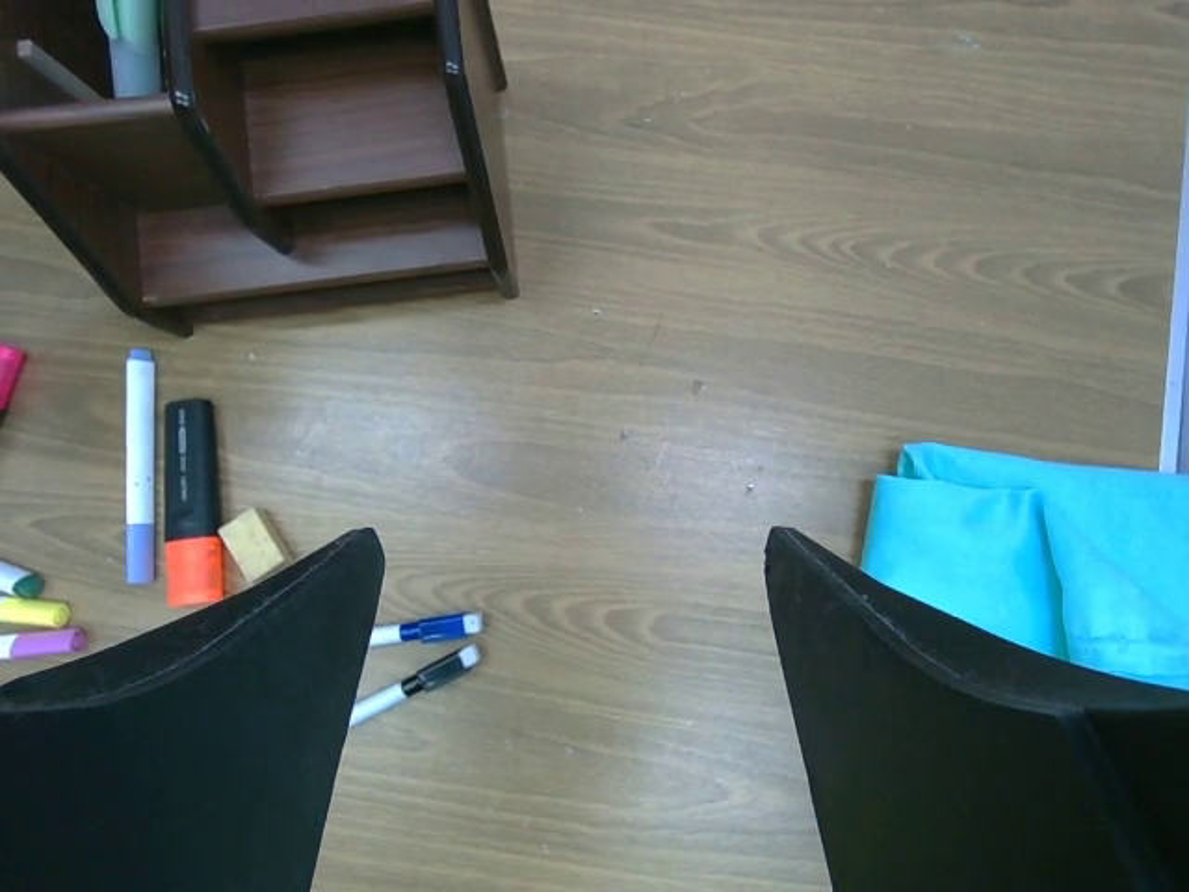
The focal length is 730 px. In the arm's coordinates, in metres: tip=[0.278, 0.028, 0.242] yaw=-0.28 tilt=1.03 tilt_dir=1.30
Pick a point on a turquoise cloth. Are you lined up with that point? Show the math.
Turquoise cloth: at (1063, 558)
Where the gripper would land if lowered vertically: (599, 557)
Error right in the image ~ 0.218 m
Error up in the image ~ -0.004 m
Image right, in the arm's axes = (cos(yaw), sin(yaw)) = (cos(-0.28), sin(-0.28)) = (0.961, -0.276)
Image up, in the arm's axes = (-sin(yaw), cos(yaw)) = (0.276, 0.961)
Move = error right * image right + error up * image up = 0.218 * (0.961, -0.276) + (-0.004) * (0.276, 0.961) = (0.208, -0.064) m
Goal = tip + move = (0.278, 0.028) + (0.208, -0.064) = (0.486, -0.036) m
Distance to move = sqrt(0.208**2 + (-0.064)**2) = 0.218 m
Lined up (within 0.02 m)? 0.218 >= 0.02, so no
